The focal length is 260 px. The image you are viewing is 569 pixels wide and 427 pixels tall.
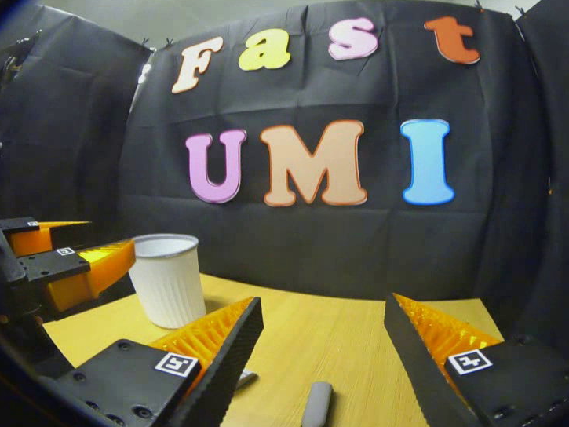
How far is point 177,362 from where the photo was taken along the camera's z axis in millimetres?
67

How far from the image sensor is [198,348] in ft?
0.28

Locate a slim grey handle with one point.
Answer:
(311, 417)

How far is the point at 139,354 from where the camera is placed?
6.7 cm

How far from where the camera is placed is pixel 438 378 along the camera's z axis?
2.27 inches

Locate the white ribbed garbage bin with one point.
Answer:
(167, 279)

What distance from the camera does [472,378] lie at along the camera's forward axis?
0.148 ft
